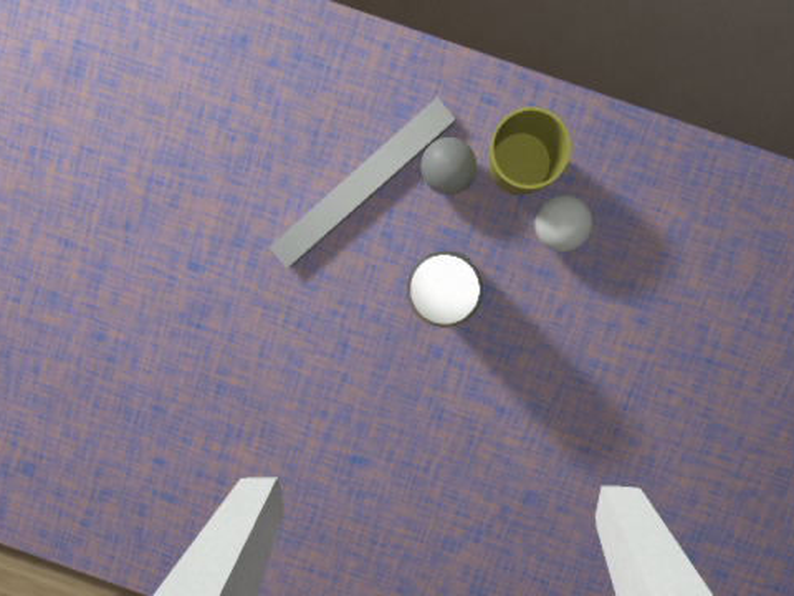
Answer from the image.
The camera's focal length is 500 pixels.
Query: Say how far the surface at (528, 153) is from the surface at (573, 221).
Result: roughly 95mm
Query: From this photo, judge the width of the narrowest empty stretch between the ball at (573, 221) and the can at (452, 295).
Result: roughly 70mm
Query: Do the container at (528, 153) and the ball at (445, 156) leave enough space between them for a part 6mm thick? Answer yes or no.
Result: yes
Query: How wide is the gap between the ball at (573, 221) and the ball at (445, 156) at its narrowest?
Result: roughly 73mm
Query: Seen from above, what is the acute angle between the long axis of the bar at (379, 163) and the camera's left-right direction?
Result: roughly 41°
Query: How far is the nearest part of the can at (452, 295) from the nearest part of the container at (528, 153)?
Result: roughly 77mm
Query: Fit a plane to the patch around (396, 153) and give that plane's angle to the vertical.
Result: roughly 90°
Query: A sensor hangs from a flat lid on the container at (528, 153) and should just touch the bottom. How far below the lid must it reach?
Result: roughly 76mm
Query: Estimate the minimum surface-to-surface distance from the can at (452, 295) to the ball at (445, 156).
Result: roughly 57mm
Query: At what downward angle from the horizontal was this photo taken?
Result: roughly 81°
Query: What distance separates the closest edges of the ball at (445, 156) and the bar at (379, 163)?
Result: roughly 8mm
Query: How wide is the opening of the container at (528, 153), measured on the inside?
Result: roughly 65mm
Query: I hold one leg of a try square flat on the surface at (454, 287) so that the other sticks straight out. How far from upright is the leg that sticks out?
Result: roughly 0°
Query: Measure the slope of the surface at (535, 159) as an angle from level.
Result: roughly 0°
